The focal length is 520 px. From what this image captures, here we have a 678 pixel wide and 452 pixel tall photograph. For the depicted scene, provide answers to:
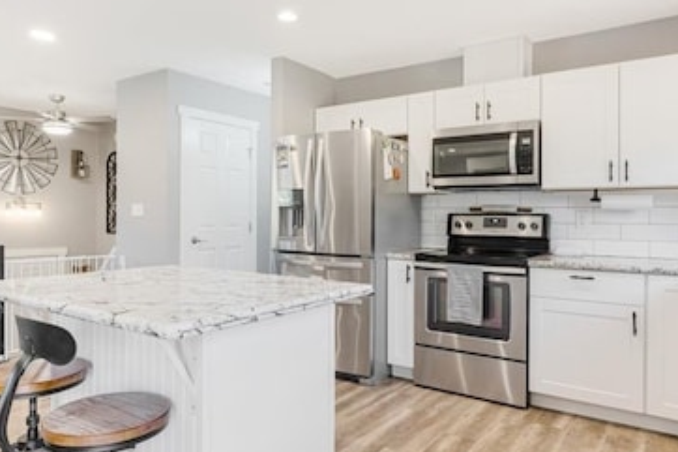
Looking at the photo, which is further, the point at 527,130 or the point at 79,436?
the point at 527,130

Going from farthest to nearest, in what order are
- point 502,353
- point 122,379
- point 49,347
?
point 502,353, point 122,379, point 49,347

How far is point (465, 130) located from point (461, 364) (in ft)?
5.25

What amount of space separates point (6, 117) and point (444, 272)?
18.7ft

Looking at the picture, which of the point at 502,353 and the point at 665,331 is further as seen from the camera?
the point at 502,353

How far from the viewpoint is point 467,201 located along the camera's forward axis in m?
4.01

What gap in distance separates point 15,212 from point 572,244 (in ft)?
21.0

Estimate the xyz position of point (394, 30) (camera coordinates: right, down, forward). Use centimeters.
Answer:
(39, -136, 360)

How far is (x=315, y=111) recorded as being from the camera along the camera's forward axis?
448 cm

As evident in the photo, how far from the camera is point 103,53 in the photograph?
169 inches

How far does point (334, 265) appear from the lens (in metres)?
3.79

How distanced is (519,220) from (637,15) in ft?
4.91

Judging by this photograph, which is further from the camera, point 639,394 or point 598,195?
point 598,195

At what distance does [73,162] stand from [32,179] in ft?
1.91

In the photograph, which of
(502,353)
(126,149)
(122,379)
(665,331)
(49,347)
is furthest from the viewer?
(126,149)

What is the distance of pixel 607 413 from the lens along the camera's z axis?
9.88 feet

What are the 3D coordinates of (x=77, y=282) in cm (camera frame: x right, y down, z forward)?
(-102, 22, 206)

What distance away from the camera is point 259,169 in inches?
222

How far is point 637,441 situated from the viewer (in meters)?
2.75

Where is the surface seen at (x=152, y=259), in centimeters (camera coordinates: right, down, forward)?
(-170, 31, 480)

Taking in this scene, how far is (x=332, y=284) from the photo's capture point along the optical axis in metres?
2.06

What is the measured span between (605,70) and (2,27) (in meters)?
4.08

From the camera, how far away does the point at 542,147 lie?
3.39 metres
